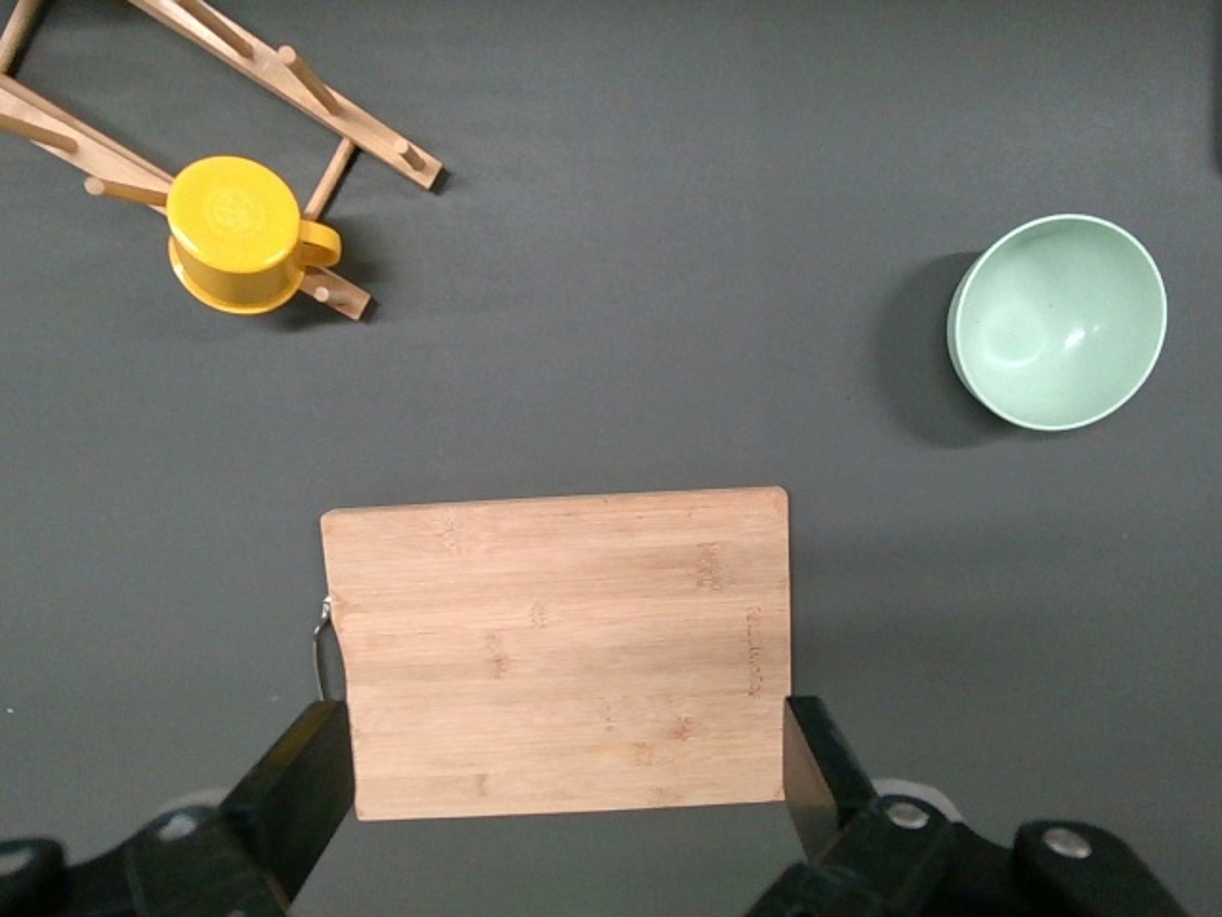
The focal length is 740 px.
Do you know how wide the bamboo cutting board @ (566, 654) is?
It's about 12.8 inches across.

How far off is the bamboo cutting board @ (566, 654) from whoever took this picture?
Roughly 21.2 inches from the viewpoint.

